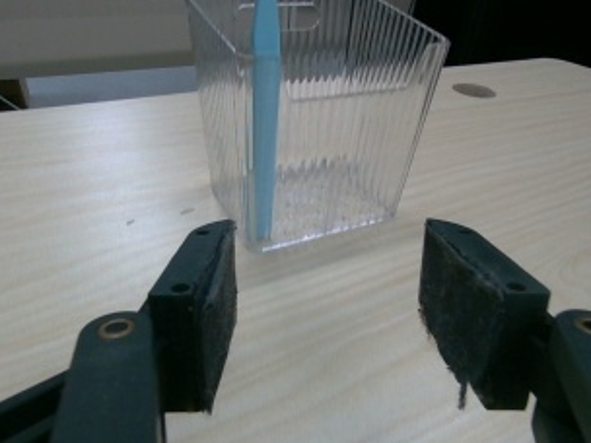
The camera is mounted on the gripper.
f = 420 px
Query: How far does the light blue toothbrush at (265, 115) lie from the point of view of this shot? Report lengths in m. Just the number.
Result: 0.179
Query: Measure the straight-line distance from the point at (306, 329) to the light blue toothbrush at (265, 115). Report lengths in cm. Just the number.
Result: 9.5
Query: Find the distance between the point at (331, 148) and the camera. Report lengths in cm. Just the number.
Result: 20.3
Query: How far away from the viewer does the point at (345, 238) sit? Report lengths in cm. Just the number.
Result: 24.2
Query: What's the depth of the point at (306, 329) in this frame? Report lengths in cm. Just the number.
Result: 18.7
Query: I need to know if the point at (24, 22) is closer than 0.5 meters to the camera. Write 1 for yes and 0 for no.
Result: 0
